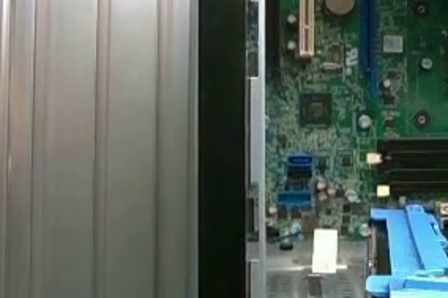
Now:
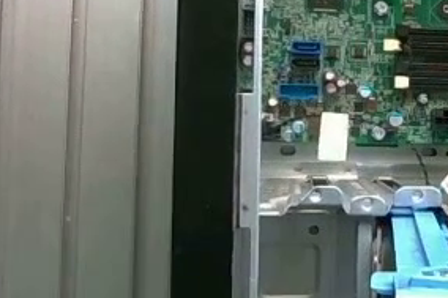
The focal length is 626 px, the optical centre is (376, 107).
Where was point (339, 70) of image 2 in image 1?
[329, 177]
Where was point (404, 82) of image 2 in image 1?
[385, 191]
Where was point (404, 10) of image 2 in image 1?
[385, 122]
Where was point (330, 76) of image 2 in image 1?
[321, 186]
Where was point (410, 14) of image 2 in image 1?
[390, 126]
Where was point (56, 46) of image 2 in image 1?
[81, 161]
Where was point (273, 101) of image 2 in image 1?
[272, 209]
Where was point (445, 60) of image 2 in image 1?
[421, 166]
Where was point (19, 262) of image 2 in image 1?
out of view
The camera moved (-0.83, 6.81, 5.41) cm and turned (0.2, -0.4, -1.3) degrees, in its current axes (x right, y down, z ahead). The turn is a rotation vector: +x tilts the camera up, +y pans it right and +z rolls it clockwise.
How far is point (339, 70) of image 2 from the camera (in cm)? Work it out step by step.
Match in image 1: (329, 177)
Lens distortion: small
Without the rotation = (329, 177) rotated by (-0.2, 0.4, 1.3) degrees = (332, 178)
Parallax in y = 178 - 70 = 108 px
Pixels from centre = 178 - 107 = 71 px
Depth = (focal length × move down - pixels from centre × move ahead) / parallax = (626 × 6.81 - 71 × 5.41) / 108 = (4263.06 - 384.11) / 108 = 3878.95 / 108 = 35.9 cm
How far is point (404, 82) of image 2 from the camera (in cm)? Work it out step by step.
Match in image 1: (385, 191)
Lens distortion: small
Without the rotation = (385, 191) rotated by (-0.2, 0.4, 1.3) degrees = (387, 193)
Parallax in y = 193 - 82 = 111 px
Pixels from centre = 193 - 107 = 86 px
Depth = (focal length × move down - pixels from centre × move ahead) / parallax = (626 × 6.81 - 86 × 5.41) / 111 = (4263.06 - 465.26) / 111 = 3797.8 / 111 = 34.2 cm
